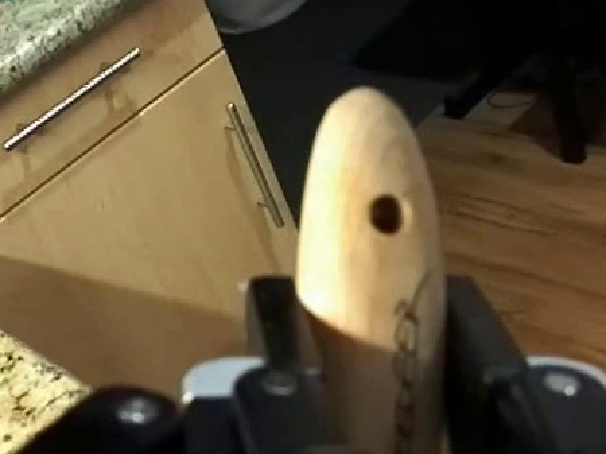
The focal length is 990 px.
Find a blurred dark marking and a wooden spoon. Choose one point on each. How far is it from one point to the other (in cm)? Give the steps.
Blurred dark marking: at (411, 363), depth ~ 15.1 cm
Wooden spoon: at (368, 200), depth ~ 15.0 cm
Difference across the image ~ 2.6 cm
Depth difference = 15.1 - 15.0 = 0.1 cm
Distance = sqrt(difference across the image**2 + depth difference**2) = sqrt(2.6**2 + 0.1**2) = 2.6 cm
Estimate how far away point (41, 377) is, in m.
0.577
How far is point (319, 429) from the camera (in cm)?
12.3
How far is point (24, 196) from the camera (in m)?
1.122
